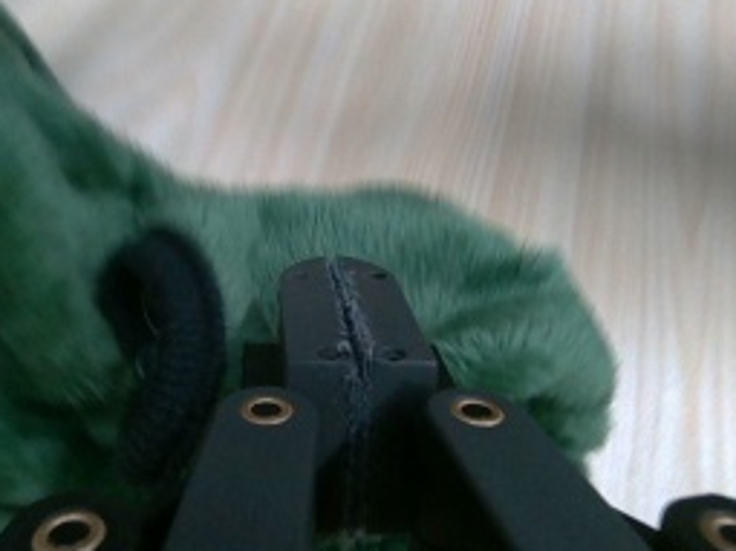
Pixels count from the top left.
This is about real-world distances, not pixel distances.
Question: How far apart, point to point, are the spot at (151,385) and the spot at (36,411)? A rough figure will do.
Answer: approx 2 cm

Question: How far apart, point to point, are the spot at (393,1) and the spot at (243,451)? A rough figure will do.
Answer: approx 23 cm

Question: How far apart, point to point, are the spot at (587,50) and the spot at (24,344)? A rough figure will do.
Answer: approx 24 cm

Question: what depth is the spot at (24,344) at
A rough figure will do.
Answer: It's about 10 cm away.

Question: What distance is the spot at (587,50) from the camera at? A rough figure will do.
Answer: Close to 26 cm.

